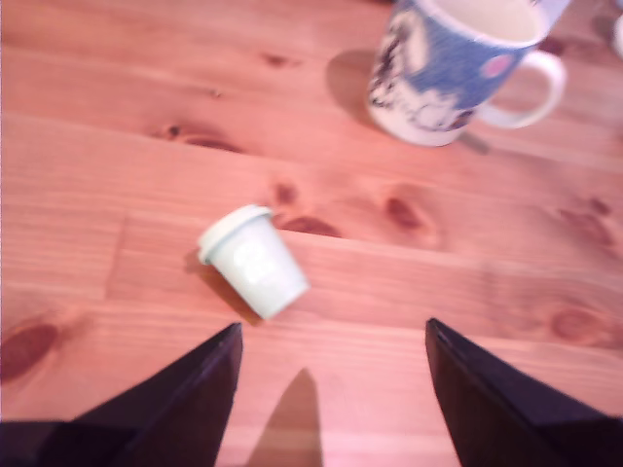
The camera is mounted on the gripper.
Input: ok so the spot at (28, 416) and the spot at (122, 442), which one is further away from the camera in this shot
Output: spot at (28, 416)
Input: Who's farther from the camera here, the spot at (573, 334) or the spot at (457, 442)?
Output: spot at (573, 334)
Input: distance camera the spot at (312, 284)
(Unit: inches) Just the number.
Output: 8.3
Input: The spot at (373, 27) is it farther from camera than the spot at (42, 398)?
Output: yes
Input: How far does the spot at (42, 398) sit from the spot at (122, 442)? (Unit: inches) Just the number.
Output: 4.3
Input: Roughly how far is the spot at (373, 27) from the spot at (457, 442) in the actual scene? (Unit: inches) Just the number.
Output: 12.6
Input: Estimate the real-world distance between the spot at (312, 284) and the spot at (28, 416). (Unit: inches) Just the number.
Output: 4.7
